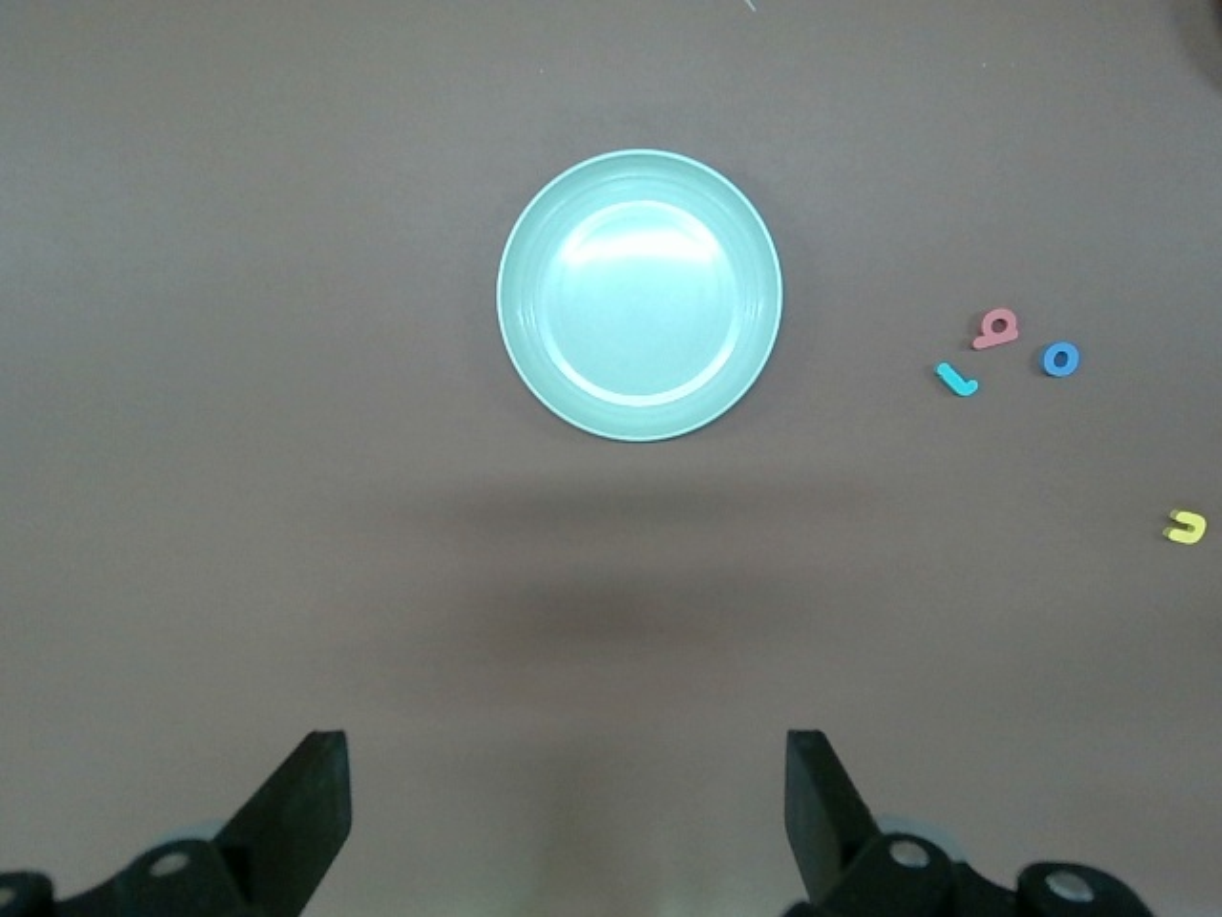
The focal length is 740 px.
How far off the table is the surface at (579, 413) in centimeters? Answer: Approx. 1.8 cm
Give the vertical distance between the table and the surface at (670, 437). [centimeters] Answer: Approx. 2.5 cm
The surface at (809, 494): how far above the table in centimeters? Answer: Approx. 0.0 cm
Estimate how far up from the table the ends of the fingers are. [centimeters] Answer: Approx. 40.0 cm
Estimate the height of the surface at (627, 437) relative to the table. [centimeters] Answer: Approx. 2.4 cm
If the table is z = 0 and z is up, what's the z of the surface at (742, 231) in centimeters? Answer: Approx. 1.6 cm
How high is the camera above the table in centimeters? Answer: Approx. 55.0 cm
